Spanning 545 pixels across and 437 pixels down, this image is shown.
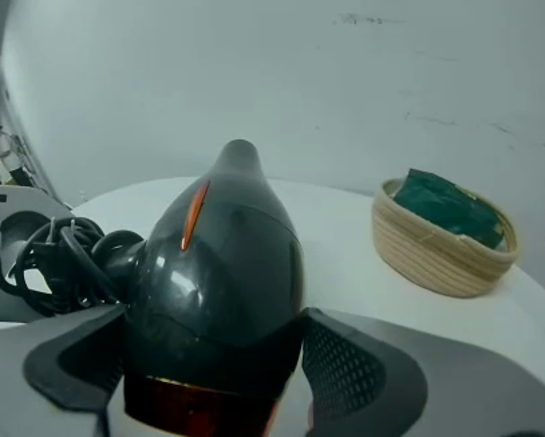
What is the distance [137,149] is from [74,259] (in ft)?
2.206

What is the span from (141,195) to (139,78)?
1.145 ft

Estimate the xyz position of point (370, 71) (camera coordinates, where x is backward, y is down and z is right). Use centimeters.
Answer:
(-29.3, -23.5, 17.5)

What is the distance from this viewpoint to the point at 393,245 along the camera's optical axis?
0.902ft

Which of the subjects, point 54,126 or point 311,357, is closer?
point 311,357

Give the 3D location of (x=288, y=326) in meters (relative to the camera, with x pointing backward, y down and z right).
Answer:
(-0.102, 0.056, 0.010)

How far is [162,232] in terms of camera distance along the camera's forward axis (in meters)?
0.095

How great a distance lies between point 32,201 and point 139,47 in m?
0.547

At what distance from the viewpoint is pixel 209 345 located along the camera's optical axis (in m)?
0.074

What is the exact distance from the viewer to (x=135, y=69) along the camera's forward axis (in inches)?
15.99

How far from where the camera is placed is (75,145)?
2.447 feet

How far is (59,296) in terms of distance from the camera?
0.089m

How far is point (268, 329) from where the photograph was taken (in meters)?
0.091

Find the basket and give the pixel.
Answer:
[442,237]

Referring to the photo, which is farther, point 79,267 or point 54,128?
point 54,128

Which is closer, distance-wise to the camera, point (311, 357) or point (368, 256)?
point (311, 357)

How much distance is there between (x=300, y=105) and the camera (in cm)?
36.8

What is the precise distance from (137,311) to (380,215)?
309 mm
